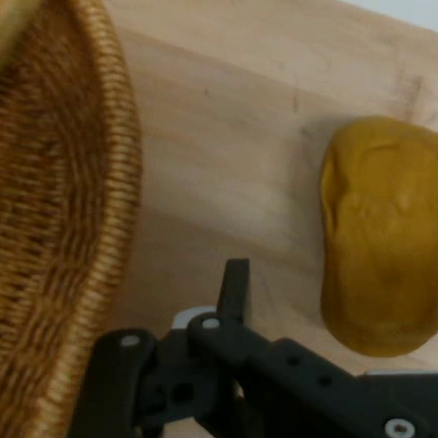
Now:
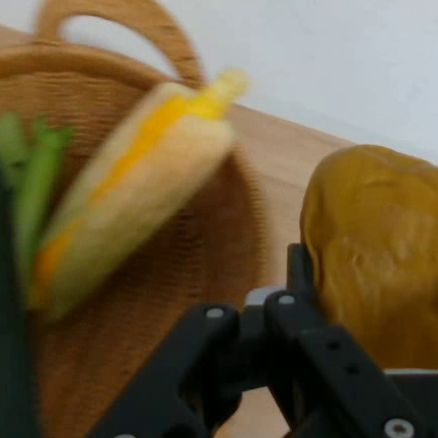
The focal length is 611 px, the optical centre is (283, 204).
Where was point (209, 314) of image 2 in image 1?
on the gripper
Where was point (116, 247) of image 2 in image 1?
out of view
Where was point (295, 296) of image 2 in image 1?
on the gripper
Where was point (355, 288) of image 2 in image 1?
moved
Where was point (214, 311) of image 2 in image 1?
on the gripper
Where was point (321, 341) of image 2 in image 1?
on the gripper
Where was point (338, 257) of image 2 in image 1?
moved
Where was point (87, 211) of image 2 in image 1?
out of view
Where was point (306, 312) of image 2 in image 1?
on the gripper
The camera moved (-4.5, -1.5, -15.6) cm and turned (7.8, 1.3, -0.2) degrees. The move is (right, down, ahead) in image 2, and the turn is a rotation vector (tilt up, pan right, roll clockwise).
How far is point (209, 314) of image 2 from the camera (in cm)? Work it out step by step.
Match in image 1: it moves with the camera, so can't triangulate
Estimated depth ~ 14.1 cm
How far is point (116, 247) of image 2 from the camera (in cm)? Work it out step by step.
Match in image 1: out of view, so can't triangulate
Estimated depth ~ 36.4 cm
